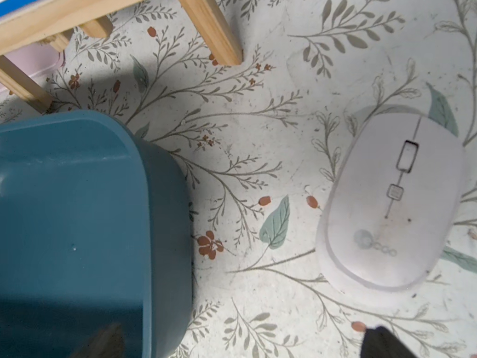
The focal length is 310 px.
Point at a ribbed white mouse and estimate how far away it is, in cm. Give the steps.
Position in the image: (394, 197)
Edges: (357, 299), (426, 116)
Apparent size = sqrt((426 - 357)^2 + (299 - 116)^2) = 196 px
True size ≈ 9.8 cm
Distance from the camera = focal length * true size / apparent size = 310 * 9.8 / 196 = 15.5 cm
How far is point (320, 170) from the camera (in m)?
0.20
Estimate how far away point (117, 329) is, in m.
0.10
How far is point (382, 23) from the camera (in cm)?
18.9
